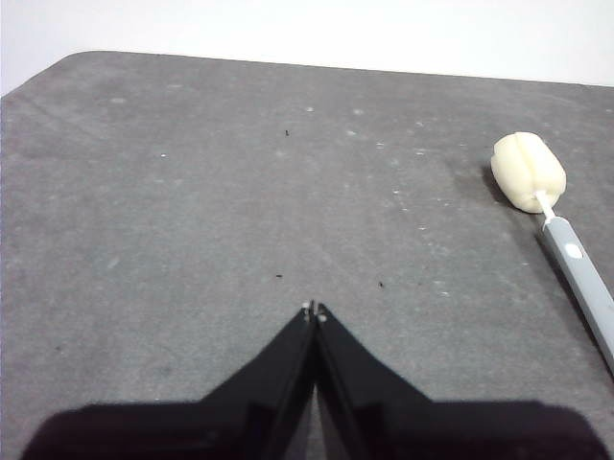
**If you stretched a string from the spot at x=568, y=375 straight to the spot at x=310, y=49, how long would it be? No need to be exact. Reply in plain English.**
About 59 cm, straight-line.

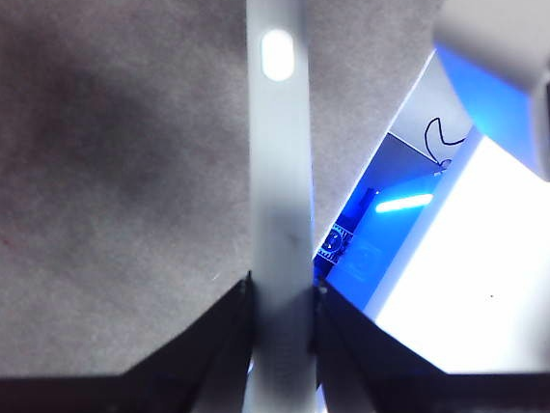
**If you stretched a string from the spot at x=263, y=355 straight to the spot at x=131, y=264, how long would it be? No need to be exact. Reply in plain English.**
About 15 cm, straight-line.

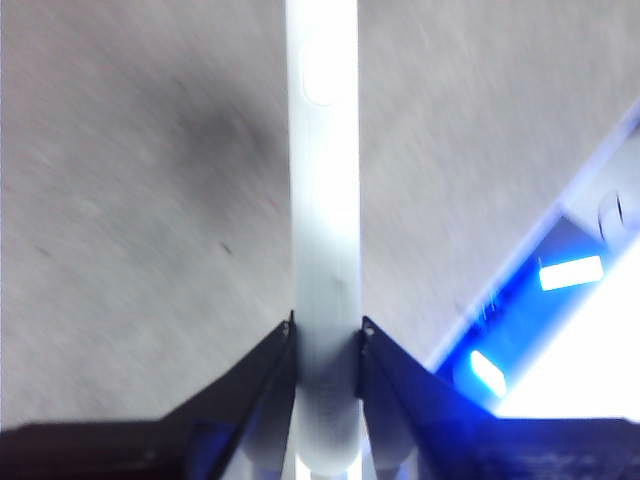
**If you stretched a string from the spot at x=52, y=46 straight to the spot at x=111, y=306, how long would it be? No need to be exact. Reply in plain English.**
About 19 cm, straight-line.

